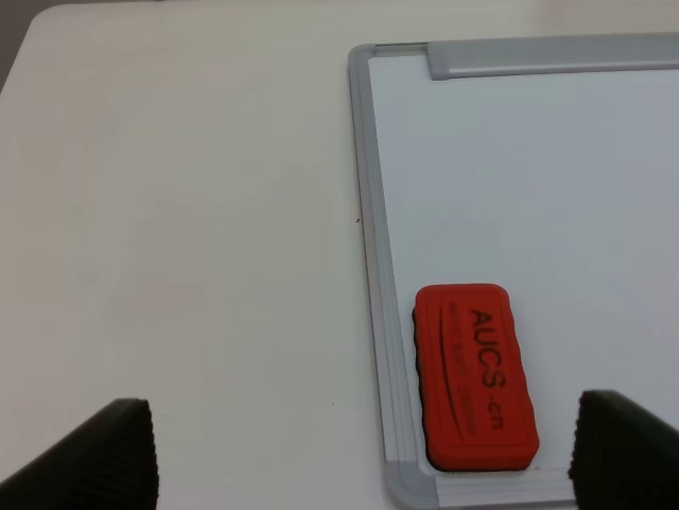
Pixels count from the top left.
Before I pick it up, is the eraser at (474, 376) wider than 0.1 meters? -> no
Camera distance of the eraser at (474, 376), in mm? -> About 348 millimeters.
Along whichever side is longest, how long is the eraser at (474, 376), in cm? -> Around 10.8 centimeters, longest side.
